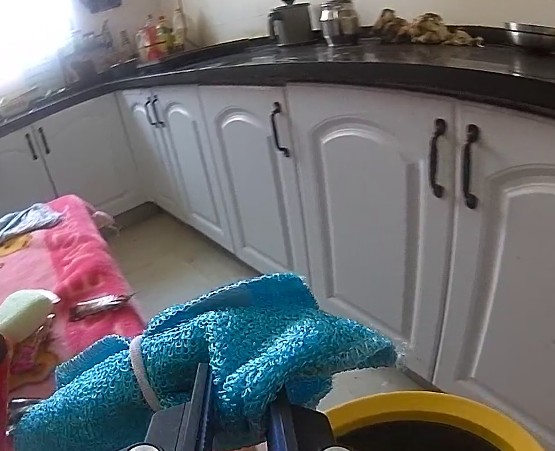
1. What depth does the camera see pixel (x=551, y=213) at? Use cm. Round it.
roughly 46 cm
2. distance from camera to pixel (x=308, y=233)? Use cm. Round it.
roughly 98 cm
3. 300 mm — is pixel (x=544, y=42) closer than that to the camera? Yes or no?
no
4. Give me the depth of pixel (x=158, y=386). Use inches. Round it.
roughly 5 in
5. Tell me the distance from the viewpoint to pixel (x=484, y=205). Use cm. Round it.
roughly 55 cm
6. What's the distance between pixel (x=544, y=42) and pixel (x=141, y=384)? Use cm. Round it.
roughly 95 cm
